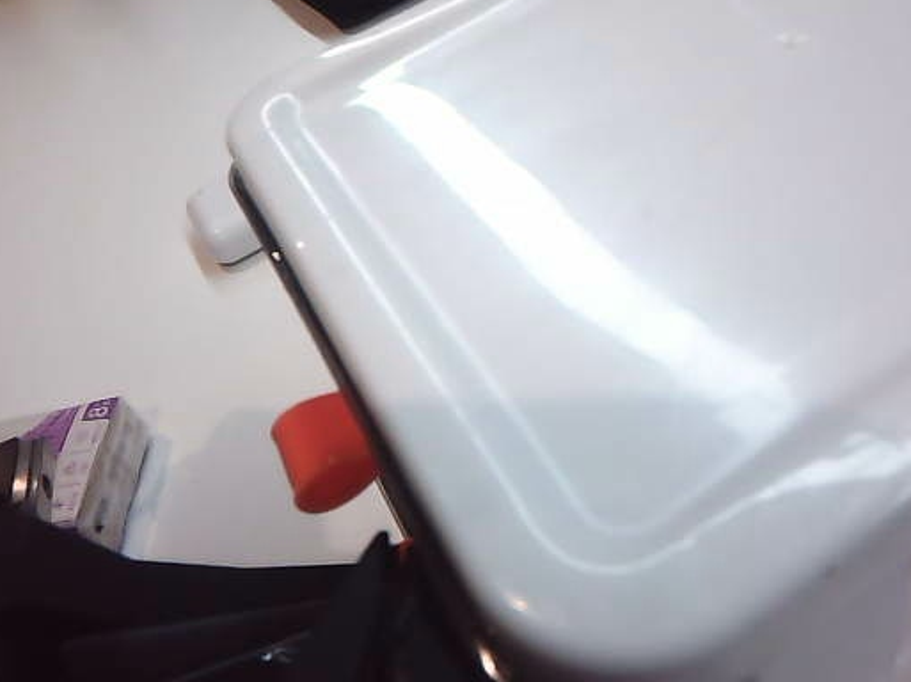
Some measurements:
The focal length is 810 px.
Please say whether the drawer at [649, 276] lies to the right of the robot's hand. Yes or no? yes
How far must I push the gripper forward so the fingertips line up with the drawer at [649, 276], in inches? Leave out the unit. 0.9
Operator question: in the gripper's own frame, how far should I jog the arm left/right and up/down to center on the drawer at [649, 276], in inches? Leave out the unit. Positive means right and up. (1.2, 1.1)
